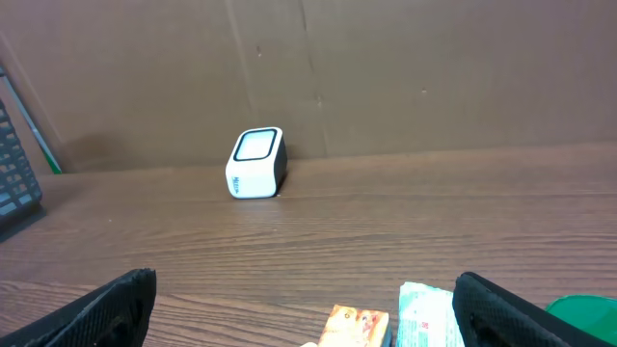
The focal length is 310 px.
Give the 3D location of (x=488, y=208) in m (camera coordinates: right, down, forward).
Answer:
(0.241, 0.048, 0.410)

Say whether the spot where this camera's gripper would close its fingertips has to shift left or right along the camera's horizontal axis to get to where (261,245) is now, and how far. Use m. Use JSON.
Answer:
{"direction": "left", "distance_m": 0.060}

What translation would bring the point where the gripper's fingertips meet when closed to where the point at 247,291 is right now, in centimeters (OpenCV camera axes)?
(-6.6, 10.0, 25.8)

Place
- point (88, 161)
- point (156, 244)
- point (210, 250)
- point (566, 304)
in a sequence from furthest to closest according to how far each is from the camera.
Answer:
point (88, 161) > point (156, 244) > point (210, 250) > point (566, 304)

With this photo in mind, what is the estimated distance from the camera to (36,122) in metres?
0.866

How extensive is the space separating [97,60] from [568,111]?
37.16 inches

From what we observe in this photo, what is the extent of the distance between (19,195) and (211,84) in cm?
42.2

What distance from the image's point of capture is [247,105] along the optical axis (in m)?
0.659

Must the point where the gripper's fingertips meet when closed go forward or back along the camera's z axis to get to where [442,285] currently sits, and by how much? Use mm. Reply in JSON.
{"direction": "forward", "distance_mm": 217}

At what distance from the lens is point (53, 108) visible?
32.39 inches

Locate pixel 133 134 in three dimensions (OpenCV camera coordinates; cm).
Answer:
(-43.4, -9.5, 78.4)

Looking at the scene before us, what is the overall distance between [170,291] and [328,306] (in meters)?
0.196

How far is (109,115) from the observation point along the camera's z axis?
778 mm

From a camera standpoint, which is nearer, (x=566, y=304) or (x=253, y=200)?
(x=566, y=304)

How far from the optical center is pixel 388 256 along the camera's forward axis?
36.4cm

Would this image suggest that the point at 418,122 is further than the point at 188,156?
No

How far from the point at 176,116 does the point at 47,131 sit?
0.452m

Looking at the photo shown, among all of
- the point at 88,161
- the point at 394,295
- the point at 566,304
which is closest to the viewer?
the point at 566,304

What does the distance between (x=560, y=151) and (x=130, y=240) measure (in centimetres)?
71.3

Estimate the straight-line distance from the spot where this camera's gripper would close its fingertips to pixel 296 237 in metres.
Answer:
0.338

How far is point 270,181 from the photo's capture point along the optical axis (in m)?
0.529

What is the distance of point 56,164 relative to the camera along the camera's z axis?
3.019 feet

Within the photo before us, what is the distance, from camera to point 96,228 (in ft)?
1.818

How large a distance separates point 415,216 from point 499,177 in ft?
0.528

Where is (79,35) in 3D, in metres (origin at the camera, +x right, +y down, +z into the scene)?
(-0.510, -0.309, 0.697)

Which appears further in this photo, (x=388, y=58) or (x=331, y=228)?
(x=388, y=58)

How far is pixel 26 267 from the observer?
480mm
